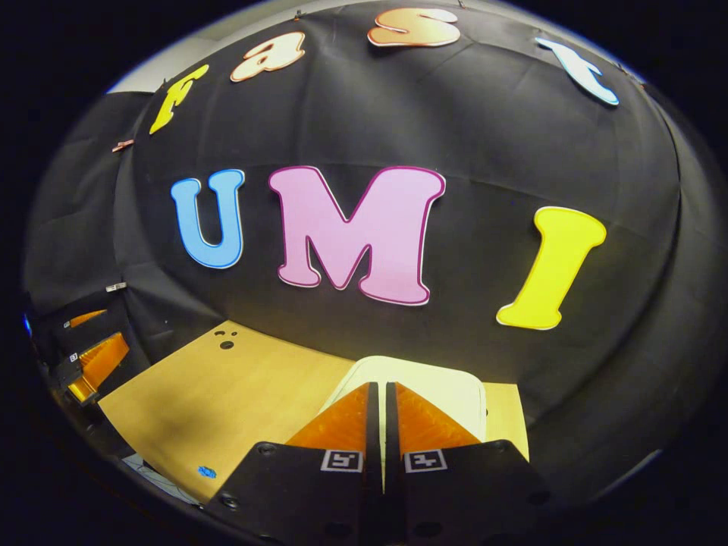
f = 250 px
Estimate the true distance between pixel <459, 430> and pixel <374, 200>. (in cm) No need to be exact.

About 40 centimetres, straight-line.

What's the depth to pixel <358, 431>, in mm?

Close to 83 millimetres.

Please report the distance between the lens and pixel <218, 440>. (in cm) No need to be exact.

Estimated at 35 centimetres.

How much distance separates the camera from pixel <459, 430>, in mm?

Looks like 78 millimetres.

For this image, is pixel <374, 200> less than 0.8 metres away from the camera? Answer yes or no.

yes

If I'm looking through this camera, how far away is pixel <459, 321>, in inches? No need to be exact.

Roughly 19 inches from the viewpoint.

